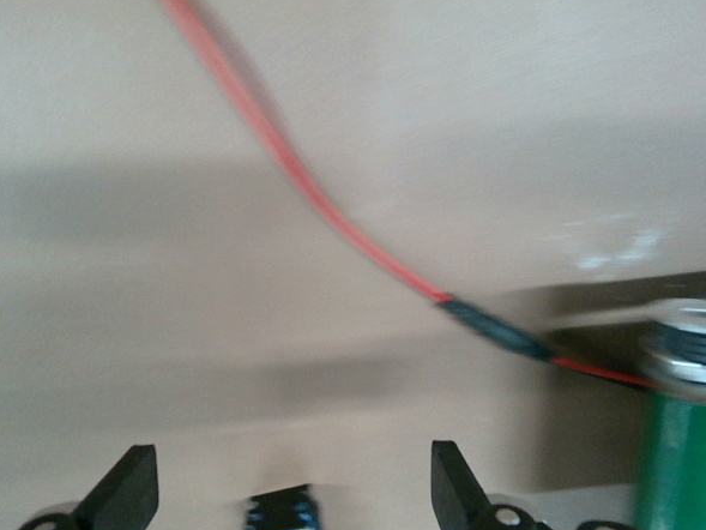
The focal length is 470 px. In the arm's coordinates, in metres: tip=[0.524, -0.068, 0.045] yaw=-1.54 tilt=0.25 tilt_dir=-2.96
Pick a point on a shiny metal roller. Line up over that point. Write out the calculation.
Shiny metal roller: at (680, 362)
Spot straight below the gripper: (299, 374)
Offset right in the image ≈ 0.128 m
Offset up in the image ≈ 0.034 m
Image right, in the arm's axes = (cos(yaw), sin(yaw)) = (cos(-1.54), sin(-1.54)) = (0.031, -1.000)
Image up, in the arm's axes = (-sin(yaw), cos(yaw)) = (1.000, 0.031)
Move = offset right × image right + offset up × image up = 0.128 × (0.031, -1.000) + 0.034 × (1.000, 0.031) = (0.038, -0.127) m
Goal = tip + move = (0.524, -0.068) + (0.038, -0.127) = (0.562, -0.195) m
Distance to move = √(0.038² + (-0.127)²) = 0.133 m
Lined up already (within 0.02 m)? 0.133 ≥ 0.02, so no
